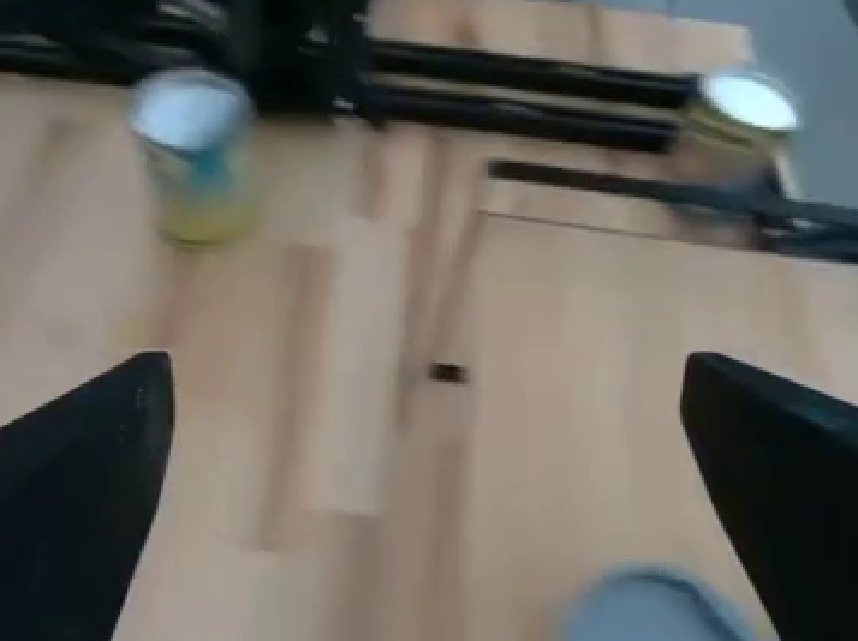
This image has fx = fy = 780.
To bring the tool in line with the silver-topped can @ x=739, y=130, nudge it right.
The approach depth from the fingertips to the silver-topped can @ x=739, y=130 is about 38.7 centimetres.
